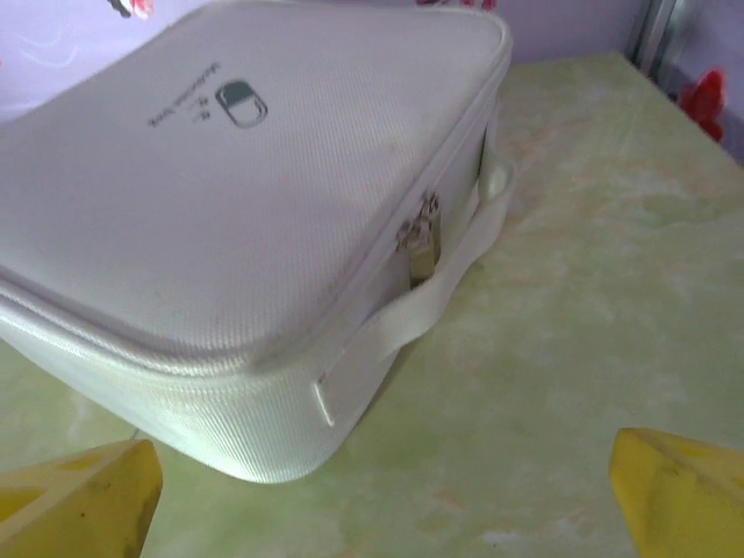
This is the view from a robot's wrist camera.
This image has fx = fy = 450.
Measure the sideways offset of the white zip case at (x=234, y=198) from the jaws.
=> Left by 2.1 inches
Does the TCP fall short of the white zip case at (x=234, y=198) after 5 inches along its heading?
=> No
For the tool to point directly at the white zip case at (x=234, y=198), does it move up or down in the camera picture?
=> Up
